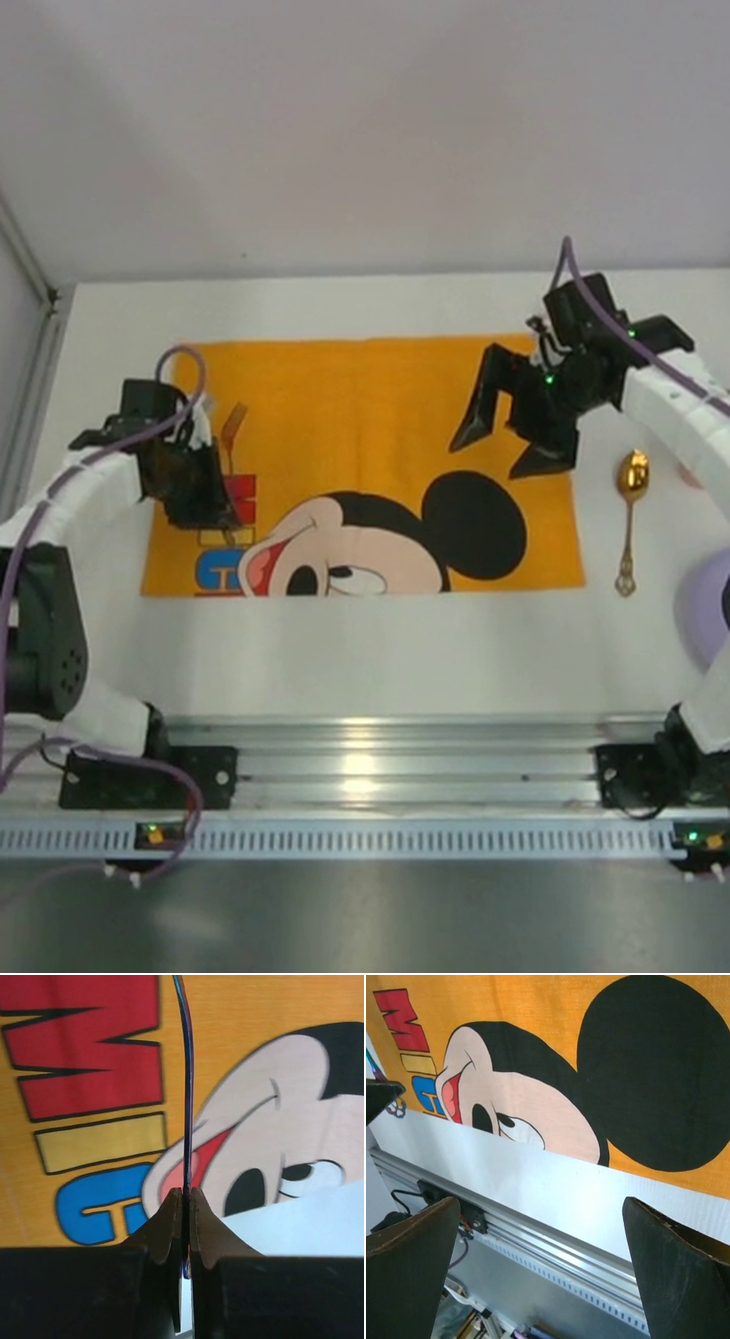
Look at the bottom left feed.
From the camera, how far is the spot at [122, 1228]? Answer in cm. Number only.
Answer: 20.9
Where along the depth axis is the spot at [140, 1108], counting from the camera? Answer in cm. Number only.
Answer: 17.2
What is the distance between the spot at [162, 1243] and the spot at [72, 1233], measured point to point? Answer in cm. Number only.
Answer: 13.5
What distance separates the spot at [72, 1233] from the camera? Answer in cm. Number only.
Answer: 19.4
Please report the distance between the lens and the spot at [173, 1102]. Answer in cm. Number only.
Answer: 17.8
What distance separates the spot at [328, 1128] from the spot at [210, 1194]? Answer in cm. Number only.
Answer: 11.1
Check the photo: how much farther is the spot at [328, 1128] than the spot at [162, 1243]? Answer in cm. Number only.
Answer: 16.0
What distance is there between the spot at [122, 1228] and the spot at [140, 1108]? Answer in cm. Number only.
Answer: 8.9
